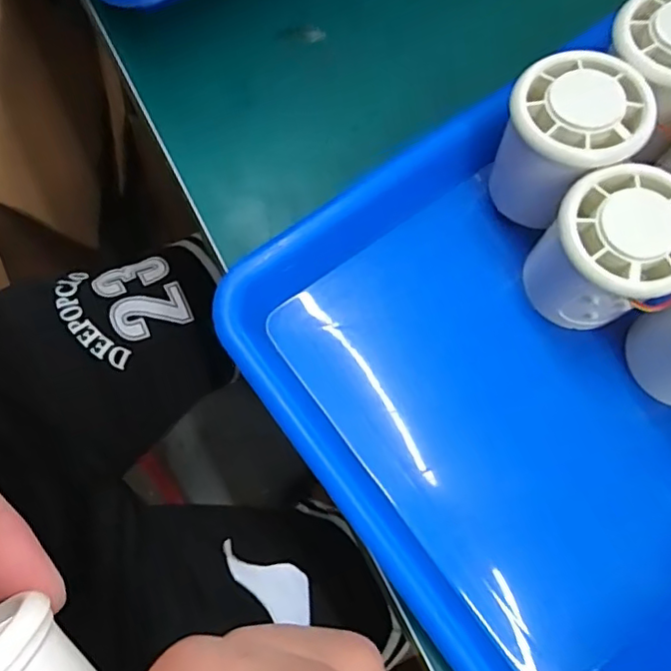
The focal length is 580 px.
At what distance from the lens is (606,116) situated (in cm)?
25.7

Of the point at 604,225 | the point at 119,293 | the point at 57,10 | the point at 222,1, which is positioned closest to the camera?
the point at 604,225

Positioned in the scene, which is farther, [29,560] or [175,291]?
[175,291]

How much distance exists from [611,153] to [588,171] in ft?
0.035

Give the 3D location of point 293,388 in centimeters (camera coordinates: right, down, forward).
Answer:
(-2.1, 2.6, 27.2)

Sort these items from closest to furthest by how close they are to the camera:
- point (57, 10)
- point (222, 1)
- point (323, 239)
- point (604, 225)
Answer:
1. point (604, 225)
2. point (323, 239)
3. point (222, 1)
4. point (57, 10)

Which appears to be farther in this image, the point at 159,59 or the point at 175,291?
the point at 175,291

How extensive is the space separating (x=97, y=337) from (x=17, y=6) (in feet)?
2.105

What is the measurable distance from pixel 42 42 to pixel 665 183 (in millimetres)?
902

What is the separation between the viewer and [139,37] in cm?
34.5

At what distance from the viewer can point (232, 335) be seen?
256 mm

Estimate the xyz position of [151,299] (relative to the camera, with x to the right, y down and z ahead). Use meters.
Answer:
(-0.155, -0.030, 0.478)

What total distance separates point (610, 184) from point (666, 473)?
0.427 ft

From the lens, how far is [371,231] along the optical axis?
0.292 m

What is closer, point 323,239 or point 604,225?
point 604,225

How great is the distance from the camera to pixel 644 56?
27.1cm

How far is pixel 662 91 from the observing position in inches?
10.61

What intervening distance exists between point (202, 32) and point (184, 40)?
1.2 cm

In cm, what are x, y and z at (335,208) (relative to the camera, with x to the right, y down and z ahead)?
(-0.1, -5.9, 27.6)

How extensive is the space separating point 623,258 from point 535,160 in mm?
57

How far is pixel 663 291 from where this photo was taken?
0.787 feet

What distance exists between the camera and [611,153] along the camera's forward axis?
252 millimetres

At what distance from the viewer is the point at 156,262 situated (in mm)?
504
